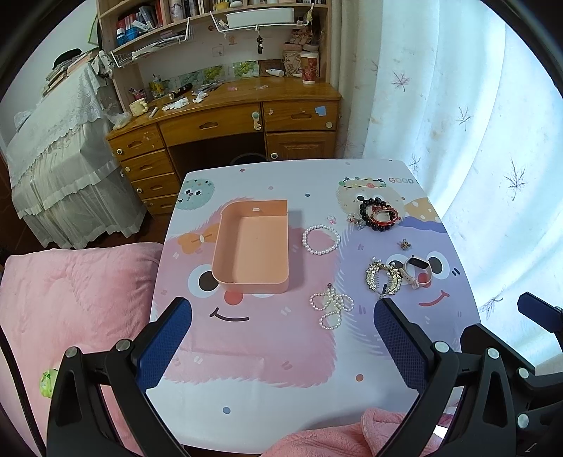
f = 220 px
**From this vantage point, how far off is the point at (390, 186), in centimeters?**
approximately 50.6 centimeters

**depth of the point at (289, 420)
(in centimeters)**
approximately 23.8 centimeters

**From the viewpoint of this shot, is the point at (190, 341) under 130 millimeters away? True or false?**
false

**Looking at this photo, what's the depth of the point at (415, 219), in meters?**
approximately 0.439 meters

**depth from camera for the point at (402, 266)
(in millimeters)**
approximately 371 millimeters

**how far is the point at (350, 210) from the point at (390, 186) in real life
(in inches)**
approximately 6.3 inches

